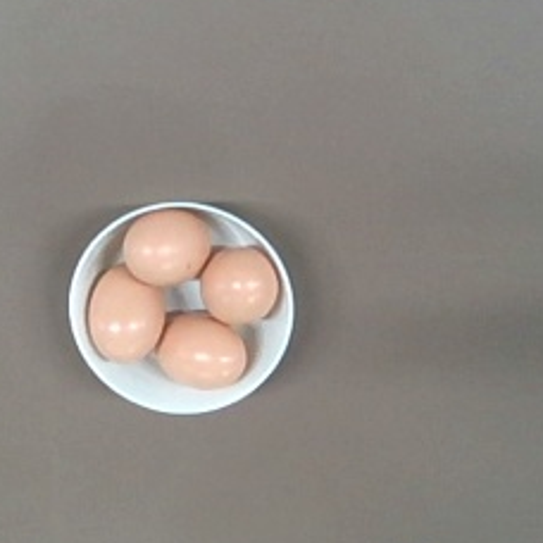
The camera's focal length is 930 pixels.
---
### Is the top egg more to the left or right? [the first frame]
left

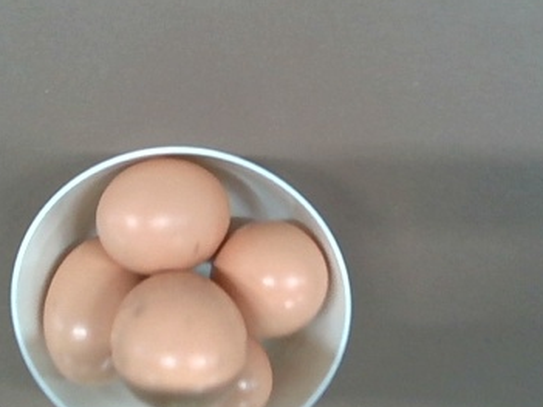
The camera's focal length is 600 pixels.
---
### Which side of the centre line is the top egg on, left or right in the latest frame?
left

